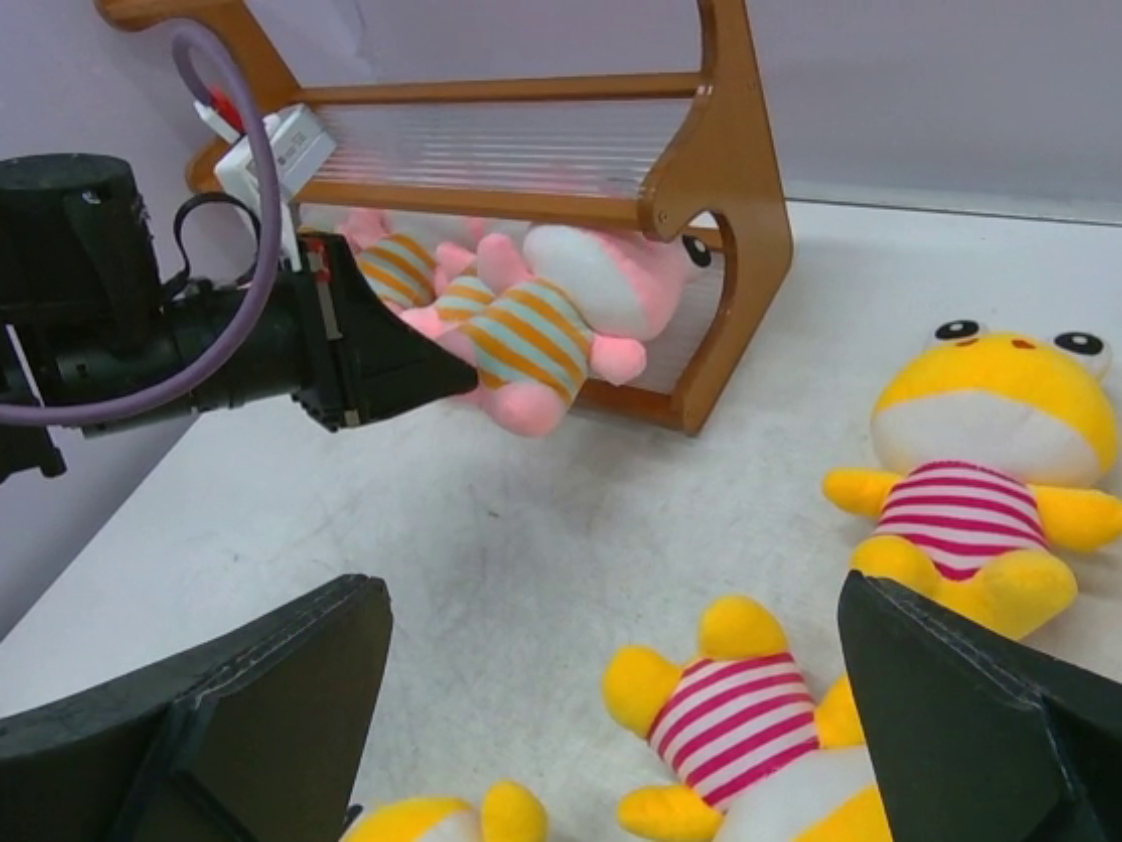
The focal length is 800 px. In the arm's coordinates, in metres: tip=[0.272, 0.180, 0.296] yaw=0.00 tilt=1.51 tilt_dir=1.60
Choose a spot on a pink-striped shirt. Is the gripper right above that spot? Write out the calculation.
Pink-striped shirt: at (736, 720)
Spot straight below the gripper: (796, 832)
Error right in the picture ~ -0.023 m
Error up in the picture ~ 0.053 m
Picture right, in the arm's axes = (cos(yaw), sin(yaw)) = (cos(0.00), sin(0.00)) = (1.000, 0.000)
Picture up, in the arm's axes = (-sin(yaw), cos(yaw)) = (0.000, 1.000)
Move = error right * picture right + error up * picture up = -0.023 * (1.000, 0.000) + 0.053 * (0.000, 1.000) = (-0.023, 0.053) m
New position = tip + move = (0.272, 0.180) + (-0.023, 0.053) = (0.249, 0.233) m
Length of the move = sqrt((-0.023)**2 + 0.053**2) = 0.058 m
Lined up (within 0.02 m)? 0.058 >= 0.02, so no
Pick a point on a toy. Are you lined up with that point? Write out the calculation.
Toy: at (996, 428)
Spot straight below the gripper: (796, 832)
Error right in the picture ~ 0.121 m
Error up in the picture ~ 0.180 m
Picture right, in the arm's axes = (cos(yaw), sin(yaw)) = (cos(0.00), sin(0.00)) = (1.000, 0.000)
Picture up, in the arm's axes = (-sin(yaw), cos(yaw)) = (0.000, 1.000)
Move = error right * picture right + error up * picture up = 0.121 * (1.000, 0.000) + 0.180 * (0.000, 1.000) = (0.121, 0.180) m
New position = tip + move = (0.272, 0.180) + (0.121, 0.180) = (0.393, 0.360) m
Length of the move = sqrt(0.121**2 + 0.180**2) = 0.217 m
Lined up (within 0.02 m)? 0.217 >= 0.02, so no
